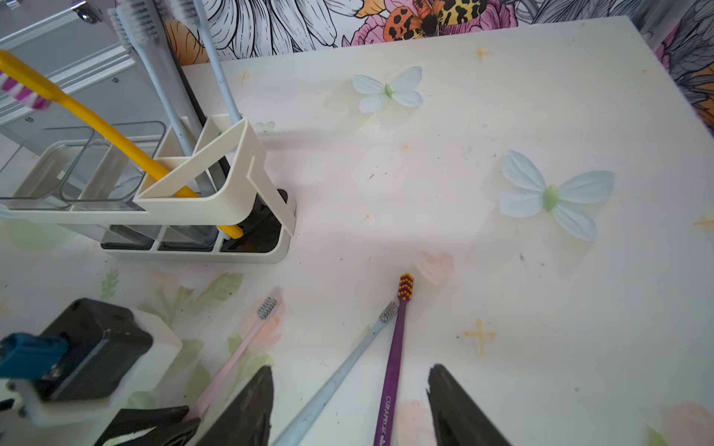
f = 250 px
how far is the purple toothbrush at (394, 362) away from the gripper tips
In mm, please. approx 135 mm
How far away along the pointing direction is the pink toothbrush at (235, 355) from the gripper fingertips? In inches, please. Still 4.0 in.
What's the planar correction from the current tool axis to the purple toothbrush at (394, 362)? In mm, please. The in-plane displacement from the gripper axis to the purple toothbrush at (394, 362) amounts to 36 mm to the right and 100 mm down.
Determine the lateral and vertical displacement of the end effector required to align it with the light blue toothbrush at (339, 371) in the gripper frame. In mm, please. Shift 11 mm to the left and 112 mm down.
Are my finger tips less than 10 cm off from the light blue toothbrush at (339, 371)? no
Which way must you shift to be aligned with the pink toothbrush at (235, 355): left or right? The pink toothbrush at (235, 355)? left.
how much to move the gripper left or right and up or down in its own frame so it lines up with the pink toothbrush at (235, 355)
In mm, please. The sideways and vertical offset from the gripper's axis to the pink toothbrush at (235, 355) is 111 mm to the left and 116 mm down.
